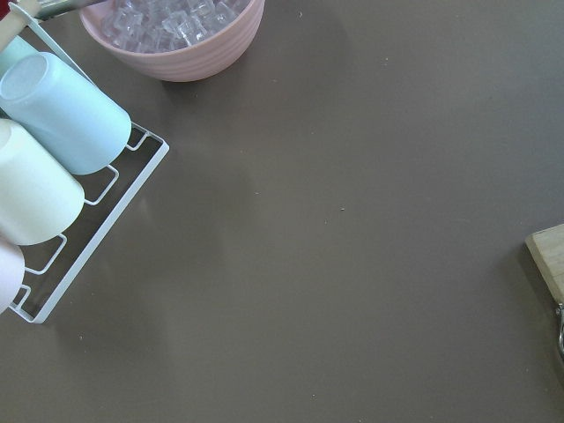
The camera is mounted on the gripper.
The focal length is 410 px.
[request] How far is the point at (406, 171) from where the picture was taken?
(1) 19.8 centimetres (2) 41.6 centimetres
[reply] 2
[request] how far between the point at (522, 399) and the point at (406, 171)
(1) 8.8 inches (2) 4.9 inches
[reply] 1
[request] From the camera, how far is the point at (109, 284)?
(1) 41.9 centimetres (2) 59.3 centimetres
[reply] 1
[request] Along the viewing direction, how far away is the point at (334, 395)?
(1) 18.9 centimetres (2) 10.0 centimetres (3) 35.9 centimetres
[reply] 3
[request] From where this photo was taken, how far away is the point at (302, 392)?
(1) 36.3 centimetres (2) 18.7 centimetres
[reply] 1
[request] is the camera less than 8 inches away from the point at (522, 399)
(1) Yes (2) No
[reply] 2
